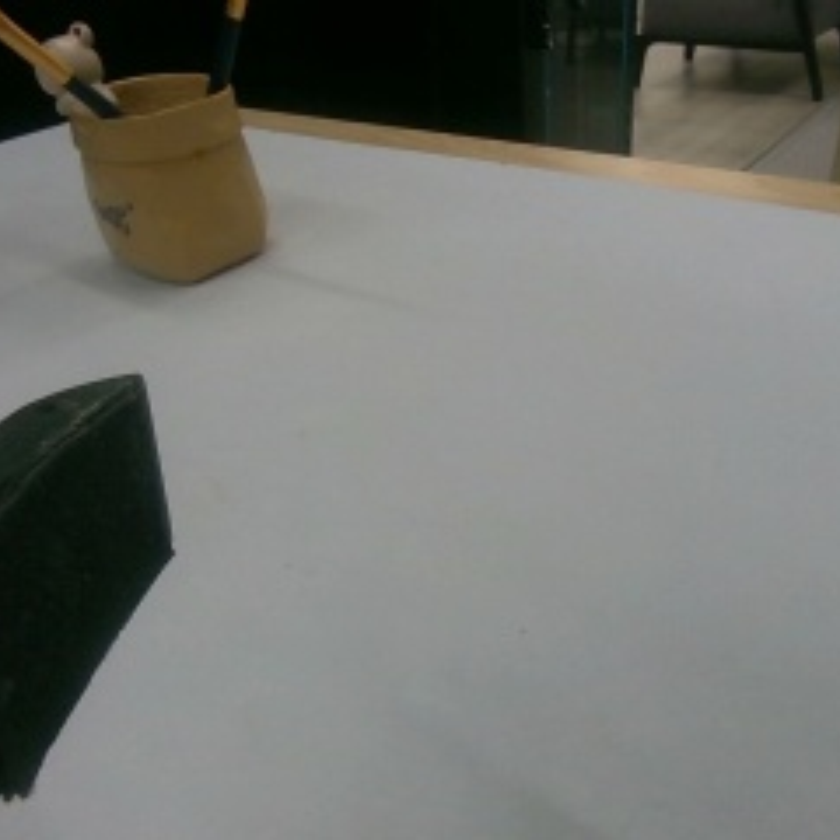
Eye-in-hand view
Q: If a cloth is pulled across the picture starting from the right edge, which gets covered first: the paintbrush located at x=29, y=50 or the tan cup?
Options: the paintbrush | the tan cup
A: the tan cup
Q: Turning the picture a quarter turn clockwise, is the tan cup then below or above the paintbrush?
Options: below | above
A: below
